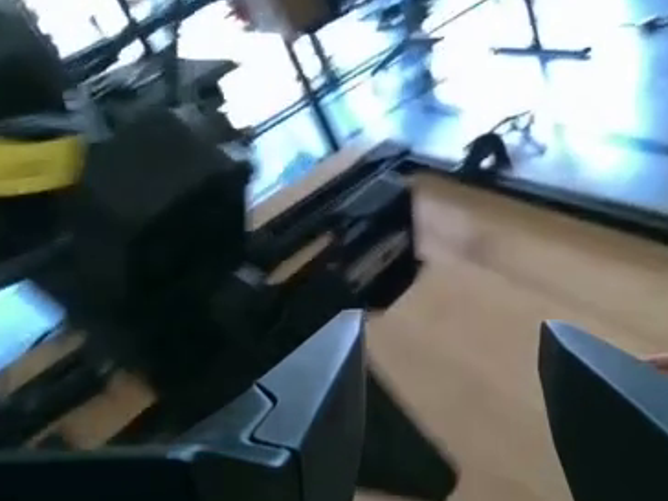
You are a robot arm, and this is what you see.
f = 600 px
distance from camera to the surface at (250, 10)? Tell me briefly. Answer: Approximately 2.38 meters.
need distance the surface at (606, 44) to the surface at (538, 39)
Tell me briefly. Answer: Looks like 0.43 meters.
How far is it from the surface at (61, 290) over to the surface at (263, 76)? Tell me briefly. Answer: ~3.37 meters
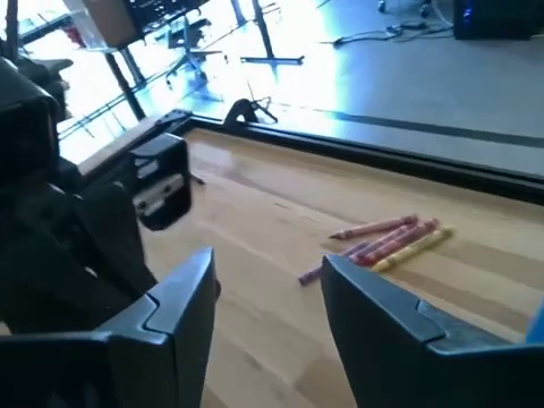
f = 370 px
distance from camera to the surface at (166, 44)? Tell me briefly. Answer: Approximately 3.37 meters.
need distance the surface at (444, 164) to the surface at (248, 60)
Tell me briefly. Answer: Looks like 3.38 meters.
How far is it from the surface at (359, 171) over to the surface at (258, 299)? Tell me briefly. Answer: ~0.22 meters
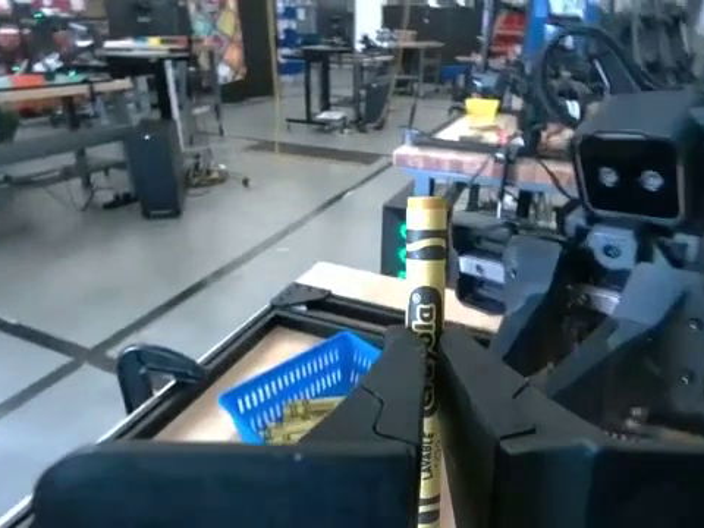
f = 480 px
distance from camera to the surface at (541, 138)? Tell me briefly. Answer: Approximately 1.43 meters.
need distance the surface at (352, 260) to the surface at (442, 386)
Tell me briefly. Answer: Looks like 2.69 meters.
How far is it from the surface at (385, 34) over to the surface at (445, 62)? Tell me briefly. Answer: ~0.73 meters
